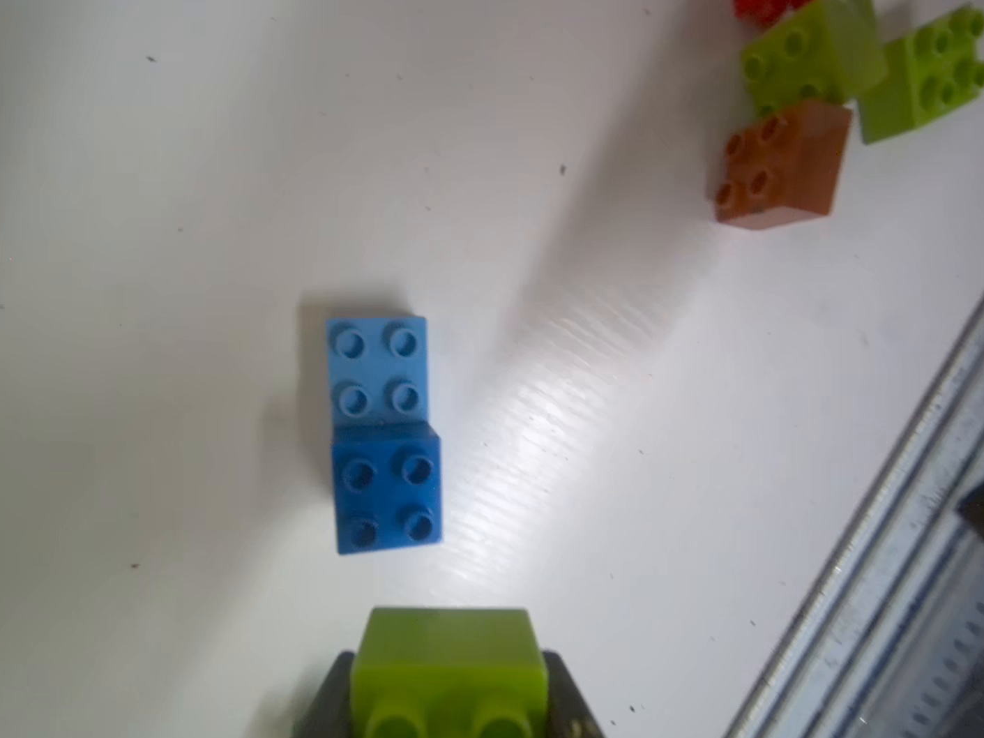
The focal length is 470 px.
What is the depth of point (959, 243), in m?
0.211
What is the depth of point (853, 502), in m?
0.227
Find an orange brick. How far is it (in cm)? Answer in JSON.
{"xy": [783, 158], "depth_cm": 15.5}
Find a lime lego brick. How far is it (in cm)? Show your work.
Position in the image: (448, 679)
Edge pixels: (352, 719), (544, 719)
Size in the image = 544 - 352 = 192 px
Real size: about 3.0 cm
Distance = focal length * real size / size in the image = 470 * 3.0 / 192 = 7.3 cm
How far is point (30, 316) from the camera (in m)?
0.139
